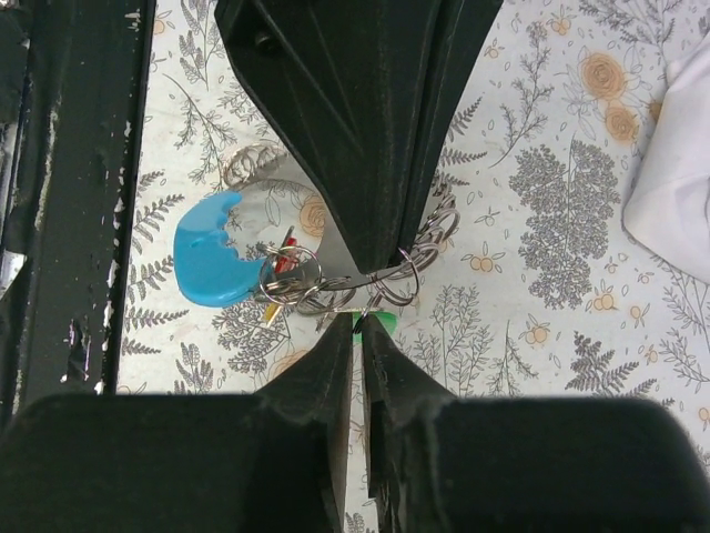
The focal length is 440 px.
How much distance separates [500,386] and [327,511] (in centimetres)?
23.8

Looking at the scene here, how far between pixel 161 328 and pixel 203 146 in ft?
0.383

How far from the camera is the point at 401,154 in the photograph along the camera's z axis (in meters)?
0.107

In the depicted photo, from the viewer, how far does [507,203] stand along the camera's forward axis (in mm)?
307

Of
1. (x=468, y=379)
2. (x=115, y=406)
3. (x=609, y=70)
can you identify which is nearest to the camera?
(x=115, y=406)

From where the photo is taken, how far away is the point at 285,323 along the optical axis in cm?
26.9

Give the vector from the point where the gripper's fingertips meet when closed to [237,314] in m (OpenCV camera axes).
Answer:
(-0.073, 0.008, 0.115)

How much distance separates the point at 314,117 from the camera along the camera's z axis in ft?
0.401

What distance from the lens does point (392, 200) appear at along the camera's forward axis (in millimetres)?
113

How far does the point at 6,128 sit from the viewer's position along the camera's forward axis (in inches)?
9.98

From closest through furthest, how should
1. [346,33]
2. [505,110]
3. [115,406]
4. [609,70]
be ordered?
[115,406]
[346,33]
[505,110]
[609,70]

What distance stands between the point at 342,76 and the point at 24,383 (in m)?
0.250

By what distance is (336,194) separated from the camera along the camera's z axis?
12.7 cm

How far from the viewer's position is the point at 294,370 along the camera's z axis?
95 millimetres

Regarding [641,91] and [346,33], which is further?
[641,91]

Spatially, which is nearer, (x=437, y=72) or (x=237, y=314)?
(x=437, y=72)

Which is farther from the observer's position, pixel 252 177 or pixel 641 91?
pixel 641 91

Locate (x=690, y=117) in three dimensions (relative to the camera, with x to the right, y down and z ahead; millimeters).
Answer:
(230, -107, 297)

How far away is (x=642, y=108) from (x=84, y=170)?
405 mm

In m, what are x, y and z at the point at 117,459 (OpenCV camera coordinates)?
(-0.018, 0.014, 0.031)

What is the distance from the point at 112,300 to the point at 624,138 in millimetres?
378

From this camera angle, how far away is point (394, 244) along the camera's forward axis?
12.5 cm

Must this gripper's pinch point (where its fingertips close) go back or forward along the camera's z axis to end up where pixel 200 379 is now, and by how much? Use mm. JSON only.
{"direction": "forward", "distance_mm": 107}

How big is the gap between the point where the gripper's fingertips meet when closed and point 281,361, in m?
0.130

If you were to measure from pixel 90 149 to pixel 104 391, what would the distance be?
146mm

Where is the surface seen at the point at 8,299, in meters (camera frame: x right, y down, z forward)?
(-0.198, 0.016, 0.243)

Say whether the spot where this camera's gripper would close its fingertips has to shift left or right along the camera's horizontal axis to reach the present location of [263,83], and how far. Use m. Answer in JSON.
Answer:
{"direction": "left", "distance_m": 0.027}
